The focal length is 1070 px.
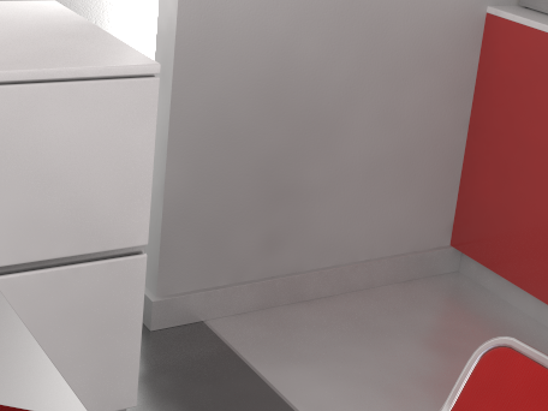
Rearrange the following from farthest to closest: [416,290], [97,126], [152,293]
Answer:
[416,290] > [152,293] > [97,126]

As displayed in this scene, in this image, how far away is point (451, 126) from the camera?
3271 millimetres

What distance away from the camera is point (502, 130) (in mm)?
3180

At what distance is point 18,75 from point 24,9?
546 millimetres

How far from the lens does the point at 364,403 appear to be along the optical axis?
8.86 ft

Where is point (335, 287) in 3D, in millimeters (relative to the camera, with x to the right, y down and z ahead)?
(187, 246, 3237)

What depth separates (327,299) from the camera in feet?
10.5

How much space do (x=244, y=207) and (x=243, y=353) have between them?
1.31 ft

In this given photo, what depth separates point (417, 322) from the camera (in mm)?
3130

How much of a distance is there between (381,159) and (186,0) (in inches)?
33.2

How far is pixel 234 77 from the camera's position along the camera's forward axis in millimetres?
2800

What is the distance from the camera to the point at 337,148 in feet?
10.1

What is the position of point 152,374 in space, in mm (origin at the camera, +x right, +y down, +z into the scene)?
(-304, 421, 2738)

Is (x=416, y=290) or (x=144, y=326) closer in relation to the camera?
(x=144, y=326)

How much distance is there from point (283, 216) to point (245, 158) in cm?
24

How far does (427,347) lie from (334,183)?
1.76 ft

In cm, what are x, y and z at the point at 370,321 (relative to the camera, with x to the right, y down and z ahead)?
(28, 33, 311)

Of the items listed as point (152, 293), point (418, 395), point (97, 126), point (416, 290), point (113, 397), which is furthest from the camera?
point (416, 290)

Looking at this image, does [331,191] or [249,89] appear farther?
[331,191]

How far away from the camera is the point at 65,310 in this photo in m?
2.24

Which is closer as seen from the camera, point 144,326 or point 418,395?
point 418,395

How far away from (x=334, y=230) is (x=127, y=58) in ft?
3.90

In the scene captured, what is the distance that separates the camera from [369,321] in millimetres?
3111
